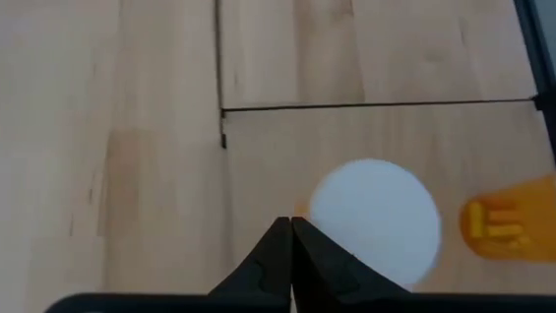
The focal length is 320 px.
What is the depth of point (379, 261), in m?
0.10
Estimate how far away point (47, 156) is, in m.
0.21
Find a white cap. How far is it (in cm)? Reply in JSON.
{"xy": [373, 210], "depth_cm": 10.3}
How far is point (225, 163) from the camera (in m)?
0.22
